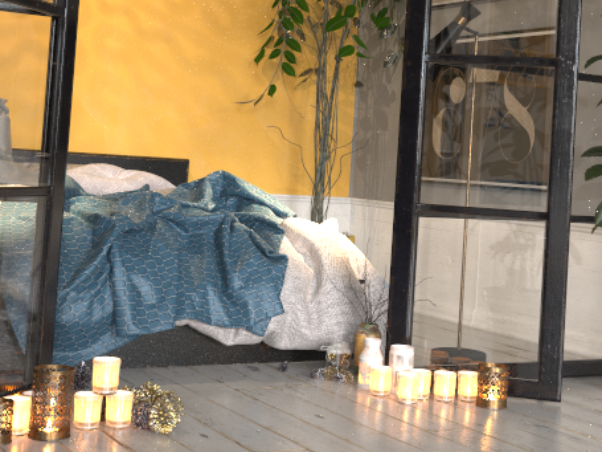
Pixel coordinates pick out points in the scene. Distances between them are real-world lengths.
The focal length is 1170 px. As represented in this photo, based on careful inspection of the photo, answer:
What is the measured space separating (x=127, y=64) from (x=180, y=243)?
7.41 ft

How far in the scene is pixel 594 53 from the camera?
474 cm

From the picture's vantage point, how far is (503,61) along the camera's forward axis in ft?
13.8

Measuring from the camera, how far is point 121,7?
6.52 metres

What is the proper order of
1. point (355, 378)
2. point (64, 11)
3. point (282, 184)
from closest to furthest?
1. point (64, 11)
2. point (355, 378)
3. point (282, 184)

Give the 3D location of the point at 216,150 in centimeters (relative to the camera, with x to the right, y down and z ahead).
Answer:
(-49, -44, 687)

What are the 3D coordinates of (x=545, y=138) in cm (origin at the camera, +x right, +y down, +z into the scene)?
(88, -31, 417)

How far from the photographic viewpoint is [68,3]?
3618 mm

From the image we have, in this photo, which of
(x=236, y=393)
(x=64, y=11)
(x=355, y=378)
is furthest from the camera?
(x=355, y=378)

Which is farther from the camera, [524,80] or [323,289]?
[323,289]

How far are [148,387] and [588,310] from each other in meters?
2.02

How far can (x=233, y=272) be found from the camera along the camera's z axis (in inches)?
176

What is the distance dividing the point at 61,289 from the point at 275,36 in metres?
3.25

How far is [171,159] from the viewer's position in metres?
6.63

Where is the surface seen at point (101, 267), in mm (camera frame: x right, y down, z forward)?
(-712, 142, 4259)

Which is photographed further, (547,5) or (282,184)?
(282,184)

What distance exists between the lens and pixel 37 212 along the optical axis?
11.8ft

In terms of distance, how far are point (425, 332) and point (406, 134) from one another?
0.72 meters

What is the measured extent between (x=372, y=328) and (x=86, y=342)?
107 cm

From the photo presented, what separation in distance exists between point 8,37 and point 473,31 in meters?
1.73

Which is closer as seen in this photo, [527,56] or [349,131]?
[527,56]

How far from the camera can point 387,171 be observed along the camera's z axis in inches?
275

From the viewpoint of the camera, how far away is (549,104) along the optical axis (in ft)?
13.7
